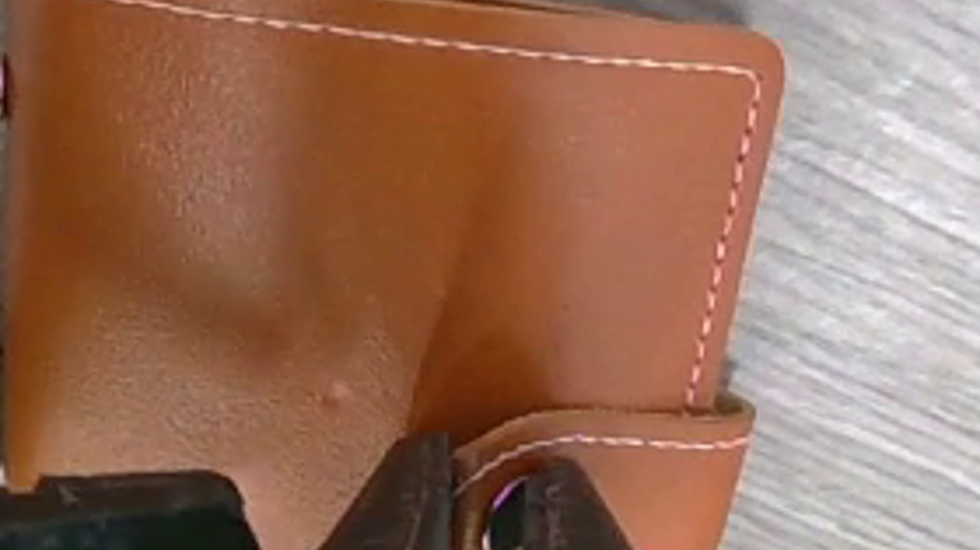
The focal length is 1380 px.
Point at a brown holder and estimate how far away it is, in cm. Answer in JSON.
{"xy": [330, 211], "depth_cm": 14.0}
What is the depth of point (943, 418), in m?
0.166
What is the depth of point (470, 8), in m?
0.133
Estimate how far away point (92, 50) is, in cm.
13.5
